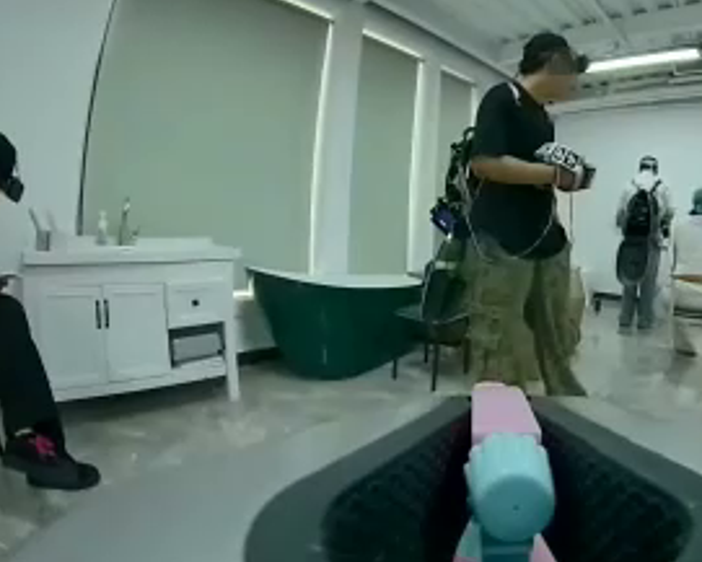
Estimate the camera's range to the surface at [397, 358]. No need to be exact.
roughly 113 inches

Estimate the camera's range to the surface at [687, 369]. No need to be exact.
roughly 84 inches

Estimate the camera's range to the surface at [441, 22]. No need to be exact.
roughly 123 inches

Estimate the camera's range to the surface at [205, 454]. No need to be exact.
roughly 73 inches

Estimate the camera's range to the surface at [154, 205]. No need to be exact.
roughly 103 inches

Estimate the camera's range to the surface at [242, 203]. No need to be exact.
roughly 117 inches

